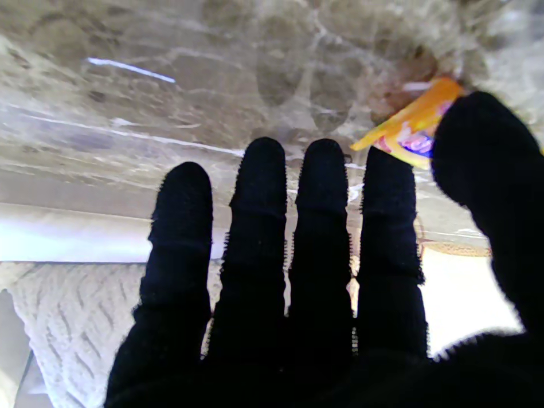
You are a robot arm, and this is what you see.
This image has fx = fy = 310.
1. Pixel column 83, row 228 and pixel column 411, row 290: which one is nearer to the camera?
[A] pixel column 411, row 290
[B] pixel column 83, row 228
A
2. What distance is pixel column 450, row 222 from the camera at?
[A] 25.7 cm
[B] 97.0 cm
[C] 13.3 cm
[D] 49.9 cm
A
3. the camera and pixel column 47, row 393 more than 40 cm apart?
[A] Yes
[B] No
B
